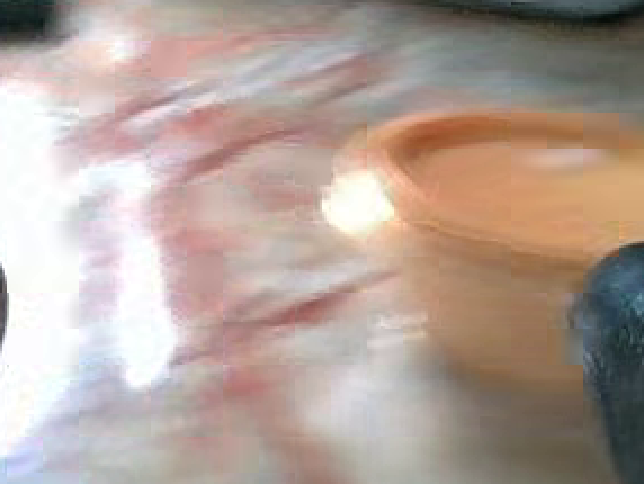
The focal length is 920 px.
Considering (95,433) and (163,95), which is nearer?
(95,433)

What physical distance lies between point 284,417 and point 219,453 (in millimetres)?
24

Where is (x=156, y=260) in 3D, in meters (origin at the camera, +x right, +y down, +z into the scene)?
(-0.062, 0.007, 0.343)

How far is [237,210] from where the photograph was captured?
38.4cm

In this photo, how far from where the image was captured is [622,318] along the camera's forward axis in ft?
0.31

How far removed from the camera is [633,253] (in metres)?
0.10

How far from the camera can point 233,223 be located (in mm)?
373

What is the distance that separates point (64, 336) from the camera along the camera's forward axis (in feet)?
0.97

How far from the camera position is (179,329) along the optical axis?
0.985 ft

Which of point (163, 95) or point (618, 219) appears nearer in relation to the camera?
point (618, 219)

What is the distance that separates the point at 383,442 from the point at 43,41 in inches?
17.92

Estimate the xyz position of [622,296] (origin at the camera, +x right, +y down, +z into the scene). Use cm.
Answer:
(3.0, 0.5, 9.6)

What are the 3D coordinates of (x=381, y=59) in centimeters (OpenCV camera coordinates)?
(3.7, -11.5, 58.8)

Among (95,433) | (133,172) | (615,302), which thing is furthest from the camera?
(133,172)

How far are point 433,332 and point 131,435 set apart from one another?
9.5 centimetres

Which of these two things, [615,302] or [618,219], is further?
[618,219]

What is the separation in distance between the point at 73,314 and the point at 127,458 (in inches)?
3.03

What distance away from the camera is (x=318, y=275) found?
1.104 ft

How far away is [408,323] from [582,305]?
0.678ft

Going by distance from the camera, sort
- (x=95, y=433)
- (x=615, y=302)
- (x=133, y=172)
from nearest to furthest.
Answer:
(x=615, y=302) < (x=95, y=433) < (x=133, y=172)

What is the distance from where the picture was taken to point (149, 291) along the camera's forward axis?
12.67 inches

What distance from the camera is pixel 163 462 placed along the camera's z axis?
0.802 feet

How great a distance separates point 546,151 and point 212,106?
0.24 meters
